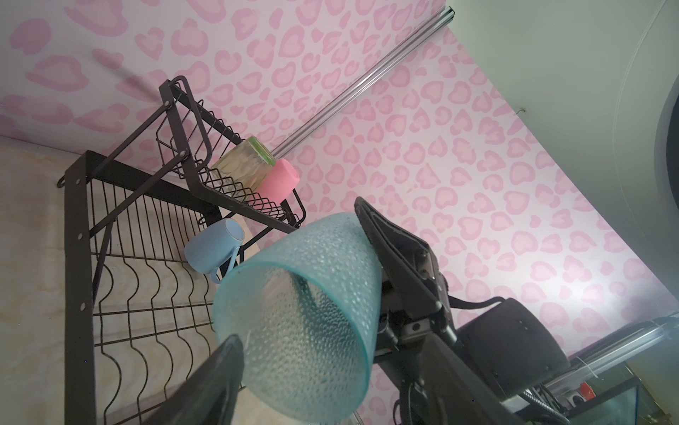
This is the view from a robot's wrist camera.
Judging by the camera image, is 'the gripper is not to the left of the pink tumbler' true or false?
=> True
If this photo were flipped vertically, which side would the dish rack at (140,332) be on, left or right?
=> Left
